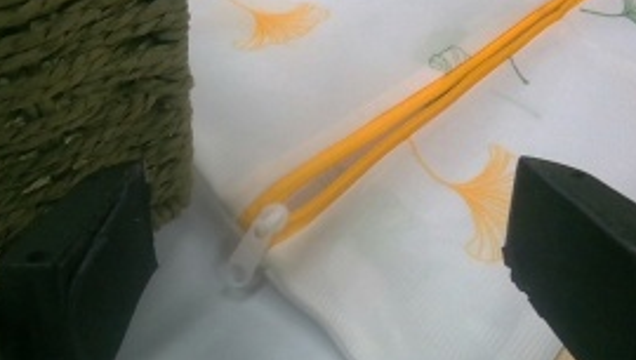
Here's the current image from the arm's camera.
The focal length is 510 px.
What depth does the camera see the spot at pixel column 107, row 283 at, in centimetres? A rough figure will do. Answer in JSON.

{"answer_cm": 7}

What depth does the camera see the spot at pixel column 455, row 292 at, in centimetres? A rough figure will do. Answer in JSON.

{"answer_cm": 17}

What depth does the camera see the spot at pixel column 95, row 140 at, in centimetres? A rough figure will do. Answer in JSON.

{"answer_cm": 11}

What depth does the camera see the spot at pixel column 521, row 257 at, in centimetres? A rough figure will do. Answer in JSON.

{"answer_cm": 10}

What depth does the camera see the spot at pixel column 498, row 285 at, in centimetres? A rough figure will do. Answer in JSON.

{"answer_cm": 18}

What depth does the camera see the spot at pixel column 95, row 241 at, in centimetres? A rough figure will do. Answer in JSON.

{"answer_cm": 7}

